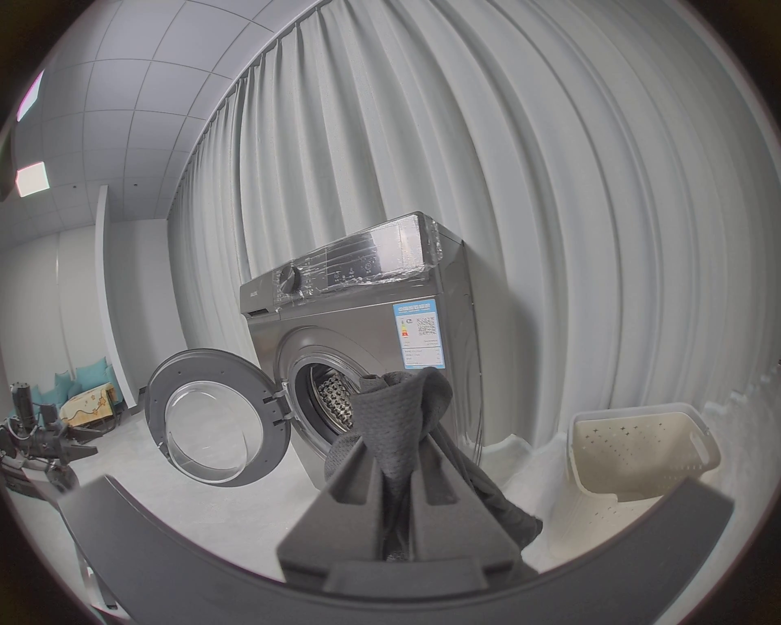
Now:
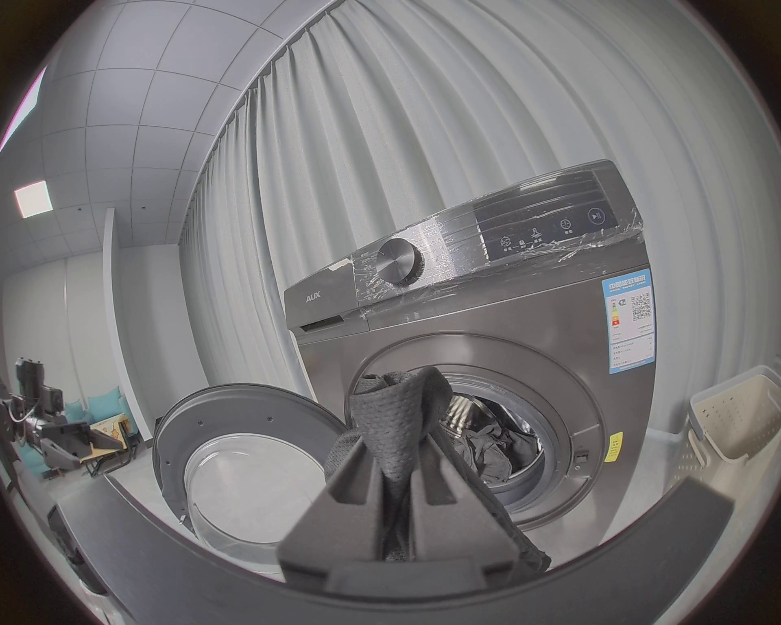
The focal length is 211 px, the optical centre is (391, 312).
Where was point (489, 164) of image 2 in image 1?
[423, 180]
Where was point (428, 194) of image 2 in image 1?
[371, 202]
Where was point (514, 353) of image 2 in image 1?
[349, 344]
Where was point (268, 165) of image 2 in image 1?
[248, 158]
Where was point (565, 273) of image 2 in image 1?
[370, 298]
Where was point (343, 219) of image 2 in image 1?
[305, 217]
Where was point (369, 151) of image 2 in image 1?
[331, 157]
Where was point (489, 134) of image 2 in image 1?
[428, 151]
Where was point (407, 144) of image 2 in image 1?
[360, 155]
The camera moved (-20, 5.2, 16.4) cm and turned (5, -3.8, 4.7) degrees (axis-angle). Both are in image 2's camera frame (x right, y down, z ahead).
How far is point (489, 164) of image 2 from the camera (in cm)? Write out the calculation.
Match in image 1: (423, 180)
Lens distortion: too large to triangulate
Depth by eye ≈ 58.4 cm
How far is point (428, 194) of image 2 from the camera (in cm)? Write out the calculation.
Match in image 1: (371, 202)
Lens distortion: too large to triangulate
Depth by eye ≈ 71.4 cm
